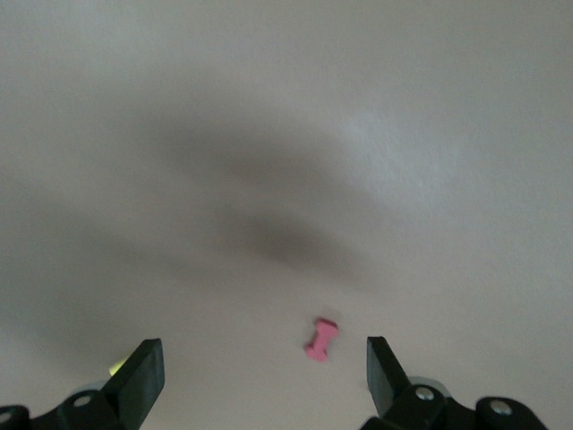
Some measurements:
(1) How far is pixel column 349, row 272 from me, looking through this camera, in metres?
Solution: Seen from the camera, pixel column 349, row 272 lies at a depth of 0.260 m.
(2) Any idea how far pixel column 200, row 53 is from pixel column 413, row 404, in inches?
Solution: Between pixel column 200, row 53 and pixel column 413, row 404, the distance is 9.6 in.
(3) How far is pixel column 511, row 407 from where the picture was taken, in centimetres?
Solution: Seen from the camera, pixel column 511, row 407 lies at a depth of 9.3 cm.
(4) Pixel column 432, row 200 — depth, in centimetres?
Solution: In this image, the depth of pixel column 432, row 200 is roughly 24.4 cm.
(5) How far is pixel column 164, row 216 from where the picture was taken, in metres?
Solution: The camera sees pixel column 164, row 216 at a depth of 0.267 m.
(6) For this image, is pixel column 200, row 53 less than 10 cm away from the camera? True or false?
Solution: False
